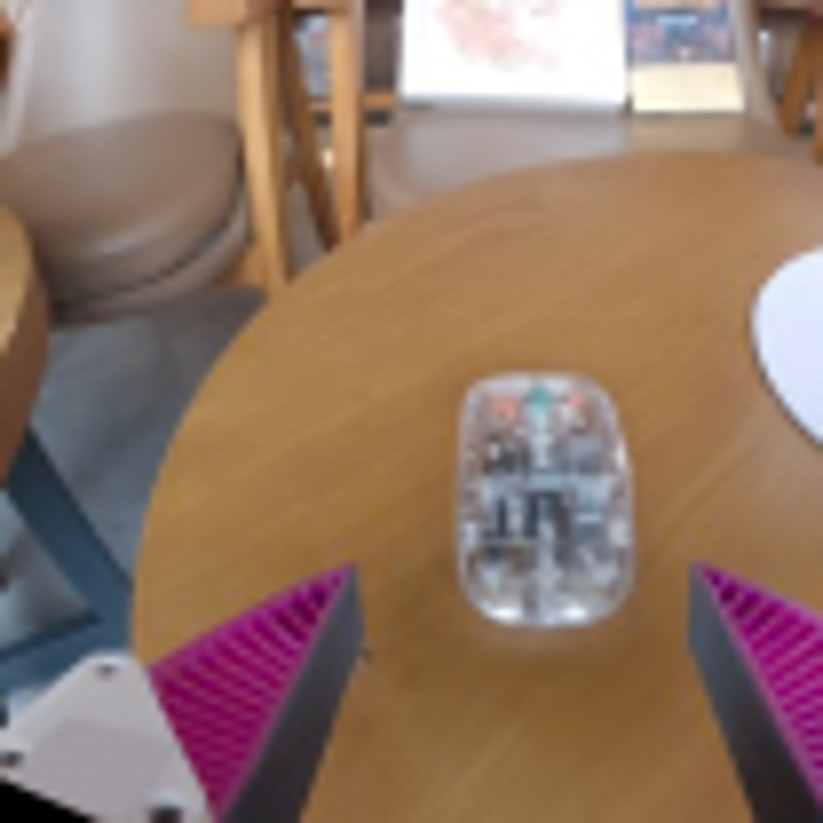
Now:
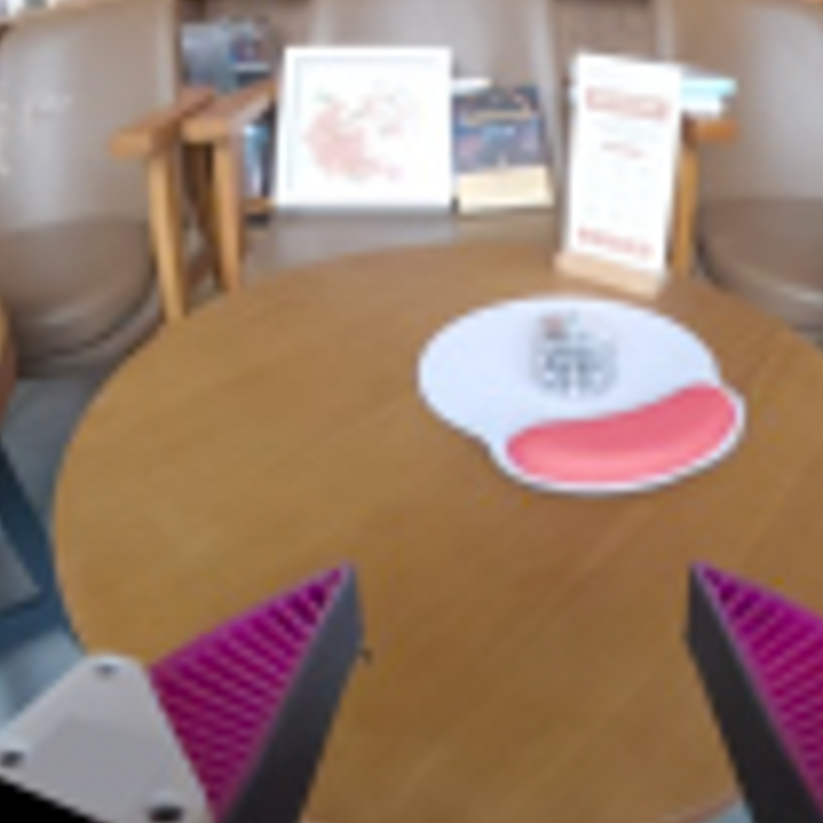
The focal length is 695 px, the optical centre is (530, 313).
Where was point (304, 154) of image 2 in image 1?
[438, 34]
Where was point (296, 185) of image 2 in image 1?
[428, 73]
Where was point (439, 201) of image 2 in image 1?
[609, 99]
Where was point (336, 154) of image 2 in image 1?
[478, 36]
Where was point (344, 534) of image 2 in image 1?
hidden
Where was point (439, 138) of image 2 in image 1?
[606, 23]
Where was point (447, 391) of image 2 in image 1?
[819, 400]
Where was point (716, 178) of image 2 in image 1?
out of view
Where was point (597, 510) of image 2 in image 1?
out of view
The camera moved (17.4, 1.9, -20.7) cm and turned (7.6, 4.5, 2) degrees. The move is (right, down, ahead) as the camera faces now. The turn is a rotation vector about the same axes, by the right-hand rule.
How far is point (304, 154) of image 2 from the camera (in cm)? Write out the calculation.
Same point in image 1: (438, 34)
Lens distortion: too large to triangulate
Estimated depth: about 109.9 cm
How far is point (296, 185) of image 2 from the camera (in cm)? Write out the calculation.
Same point in image 1: (428, 73)
Lens distortion: too large to triangulate
Estimated depth: about 108.9 cm
